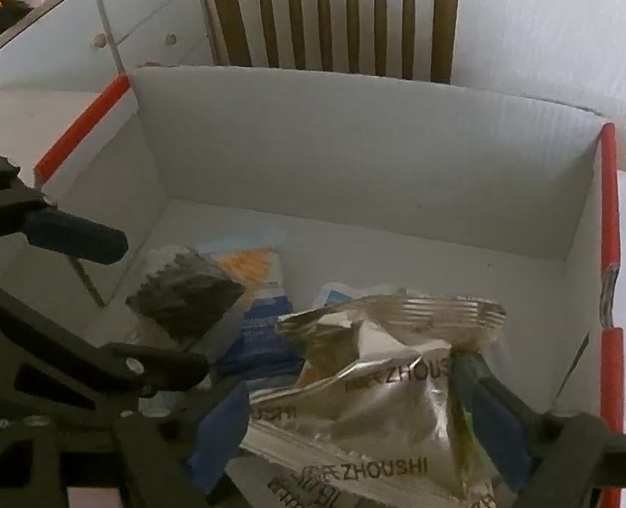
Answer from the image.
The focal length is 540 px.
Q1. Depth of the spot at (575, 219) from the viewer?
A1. 28.0 cm

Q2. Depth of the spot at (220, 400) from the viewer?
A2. 11.9 cm

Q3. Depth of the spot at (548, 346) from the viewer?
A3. 27.7 cm

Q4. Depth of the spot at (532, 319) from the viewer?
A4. 29.0 cm

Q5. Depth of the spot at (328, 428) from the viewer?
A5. 18.1 cm

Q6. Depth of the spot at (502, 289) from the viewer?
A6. 30.5 cm

